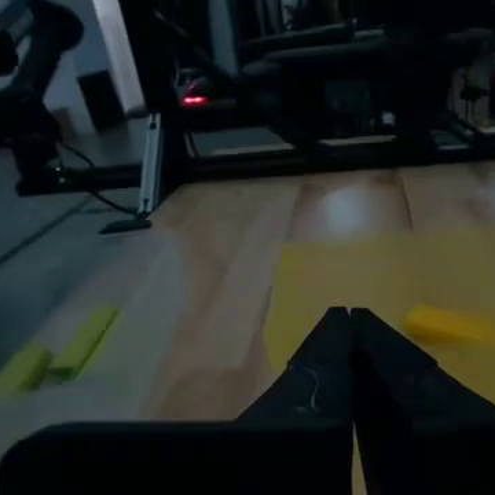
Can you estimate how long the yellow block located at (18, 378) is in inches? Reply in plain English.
Probably 1.7 in.
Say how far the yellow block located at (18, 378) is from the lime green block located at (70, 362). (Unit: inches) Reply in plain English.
I get 1.3 in.
